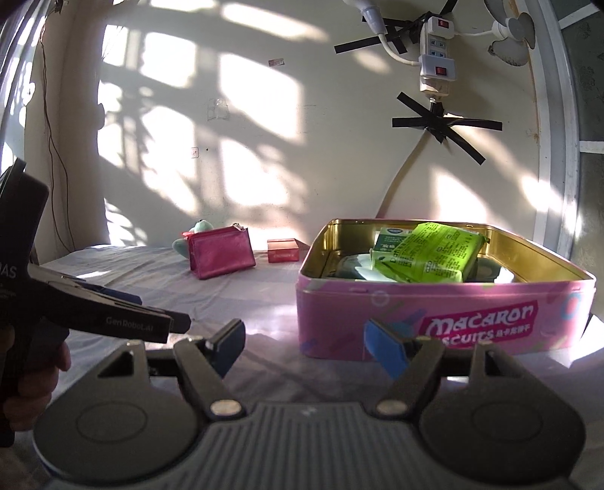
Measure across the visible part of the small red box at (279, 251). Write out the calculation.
Physical size ≈ 5.6 cm
Edges: (267, 252), (299, 250)
Apparent size = √((299 - 267)² + (252 - 250)²) = 32 px
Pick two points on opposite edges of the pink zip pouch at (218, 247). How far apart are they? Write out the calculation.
Physical size ≈ 7.1 cm
Edges: (214, 229), (225, 273)
Apparent size = √((225 - 214)² + (273 - 229)²) = 45 px
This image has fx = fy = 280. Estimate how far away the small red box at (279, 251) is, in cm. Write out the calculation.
Distance = focal length × physical size / apparent size = 280 × 5.6 / 32 = 49.0 cm
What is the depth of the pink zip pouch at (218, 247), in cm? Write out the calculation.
Distance = focal length × physical size / apparent size = 280 × 7.1 / 45 = 44.2 cm
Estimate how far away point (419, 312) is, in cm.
19.7
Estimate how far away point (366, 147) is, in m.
0.49
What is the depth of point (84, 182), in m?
0.62
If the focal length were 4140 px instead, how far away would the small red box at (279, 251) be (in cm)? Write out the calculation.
Distance = focal length × physical size / apparent size = 4140 × 5.6 / 32 = 724.5 cm
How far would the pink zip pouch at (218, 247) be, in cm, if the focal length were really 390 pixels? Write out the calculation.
Distance = focal length × physical size / apparent size = 390 × 7.1 / 45 = 61.5 cm
